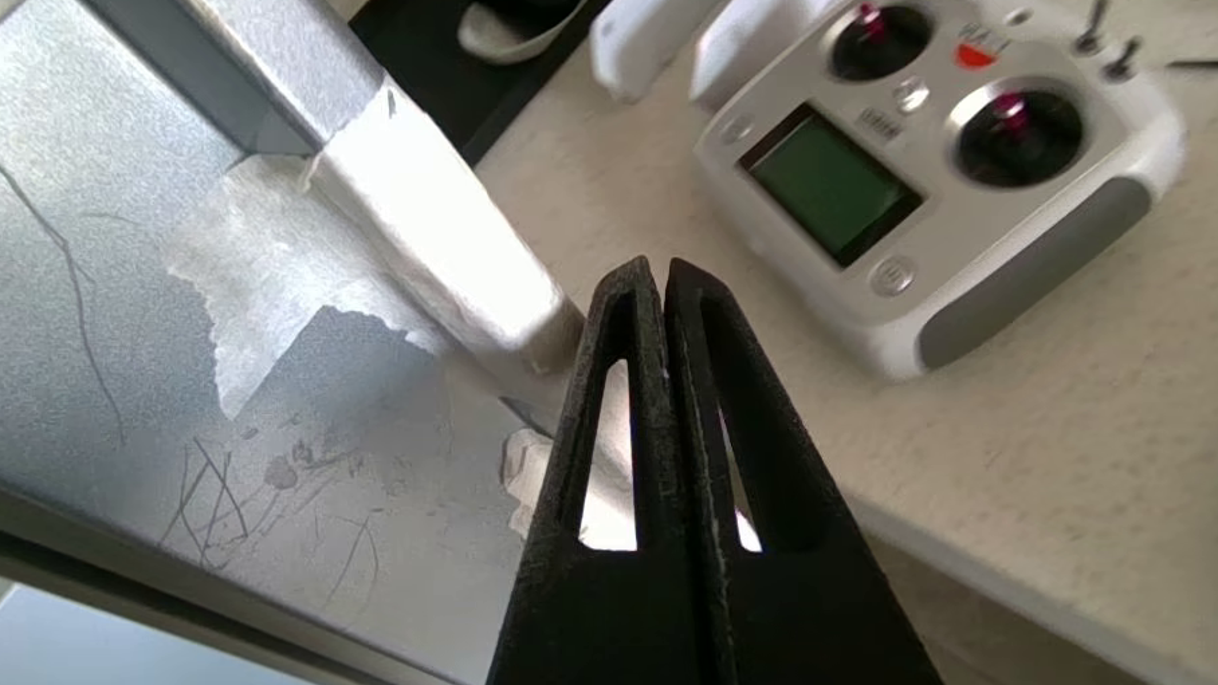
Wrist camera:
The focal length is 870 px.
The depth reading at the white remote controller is 14.7 inches.
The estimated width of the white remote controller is 6.7 inches.
